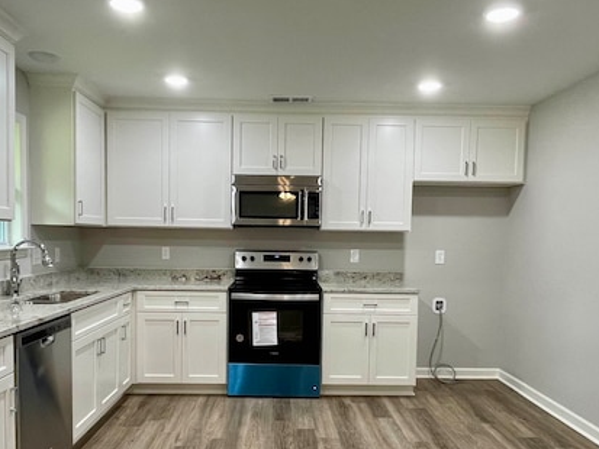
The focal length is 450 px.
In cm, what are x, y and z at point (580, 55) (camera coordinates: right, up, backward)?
(169, 100, -286)

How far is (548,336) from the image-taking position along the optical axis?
11.3 feet

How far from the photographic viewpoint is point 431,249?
420 centimetres

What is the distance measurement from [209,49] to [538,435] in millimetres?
3262

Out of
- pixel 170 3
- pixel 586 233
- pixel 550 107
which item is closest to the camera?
pixel 170 3

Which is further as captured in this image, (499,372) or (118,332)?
(499,372)

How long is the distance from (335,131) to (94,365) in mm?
2601

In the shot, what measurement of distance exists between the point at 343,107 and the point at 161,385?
9.07ft

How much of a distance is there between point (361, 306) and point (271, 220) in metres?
1.03

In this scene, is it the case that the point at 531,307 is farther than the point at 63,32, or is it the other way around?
the point at 531,307

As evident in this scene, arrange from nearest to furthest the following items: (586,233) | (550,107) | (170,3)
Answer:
(170,3) < (586,233) < (550,107)

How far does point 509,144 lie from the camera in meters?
4.00

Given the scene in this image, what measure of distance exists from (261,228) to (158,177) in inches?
38.9

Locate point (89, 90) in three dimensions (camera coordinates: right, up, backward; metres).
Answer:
(-1.60, 1.01, -3.57)

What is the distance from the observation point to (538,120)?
3.83m

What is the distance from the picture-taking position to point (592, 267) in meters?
3.03

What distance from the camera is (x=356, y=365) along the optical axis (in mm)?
3650

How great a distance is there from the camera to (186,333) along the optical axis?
3.60 m

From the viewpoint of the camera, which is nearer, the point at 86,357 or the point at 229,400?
the point at 86,357

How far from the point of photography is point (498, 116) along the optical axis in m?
3.99

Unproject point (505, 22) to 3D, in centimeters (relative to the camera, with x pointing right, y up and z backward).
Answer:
(105, 102, -244)

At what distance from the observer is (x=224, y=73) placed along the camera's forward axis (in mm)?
3232

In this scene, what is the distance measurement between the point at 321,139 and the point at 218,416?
2.37m
